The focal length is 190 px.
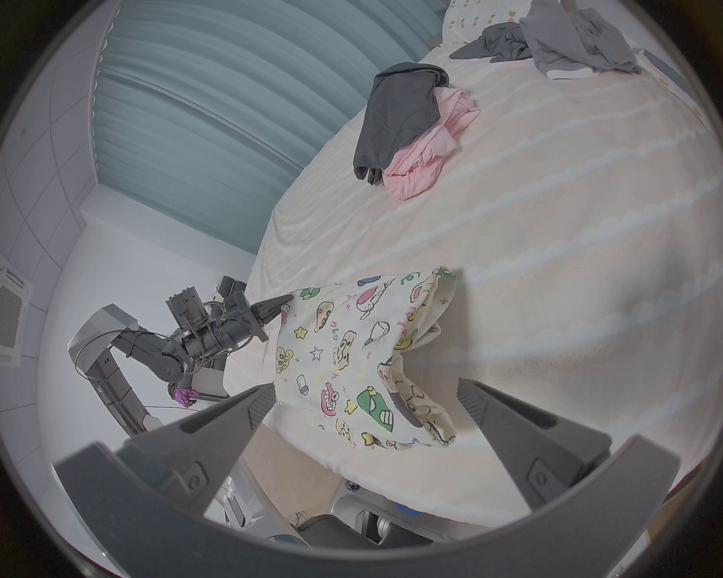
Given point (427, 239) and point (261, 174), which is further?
point (261, 174)

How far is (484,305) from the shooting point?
16.7 centimetres

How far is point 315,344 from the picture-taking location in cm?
28.5

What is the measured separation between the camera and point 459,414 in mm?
146

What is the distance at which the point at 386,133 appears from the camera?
0.276 m

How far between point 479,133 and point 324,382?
0.441 meters

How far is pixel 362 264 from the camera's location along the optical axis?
0.326 m

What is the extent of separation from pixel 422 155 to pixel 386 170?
66 millimetres

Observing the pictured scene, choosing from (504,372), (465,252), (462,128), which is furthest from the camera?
(462,128)

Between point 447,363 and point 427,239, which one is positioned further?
point 427,239

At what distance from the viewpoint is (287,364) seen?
30.9cm

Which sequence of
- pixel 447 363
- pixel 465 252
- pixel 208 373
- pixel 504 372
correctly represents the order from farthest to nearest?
pixel 208 373, pixel 465 252, pixel 447 363, pixel 504 372

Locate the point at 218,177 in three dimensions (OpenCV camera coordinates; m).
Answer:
(-1.356, -1.065, 1.436)

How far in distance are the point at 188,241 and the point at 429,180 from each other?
9.470 feet

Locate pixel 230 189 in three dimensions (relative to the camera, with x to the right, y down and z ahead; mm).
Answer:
(-1293, -991, 1578)

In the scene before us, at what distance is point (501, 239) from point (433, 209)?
108mm

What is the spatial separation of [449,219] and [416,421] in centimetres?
22.3

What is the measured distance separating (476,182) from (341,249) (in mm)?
272

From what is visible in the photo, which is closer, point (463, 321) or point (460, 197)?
point (463, 321)

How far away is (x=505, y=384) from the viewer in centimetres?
12.9

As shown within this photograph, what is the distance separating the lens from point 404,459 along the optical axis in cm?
16.3

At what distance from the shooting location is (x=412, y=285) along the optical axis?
0.188m

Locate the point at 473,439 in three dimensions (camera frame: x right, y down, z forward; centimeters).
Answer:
(9.8, 13.0, 12.8)
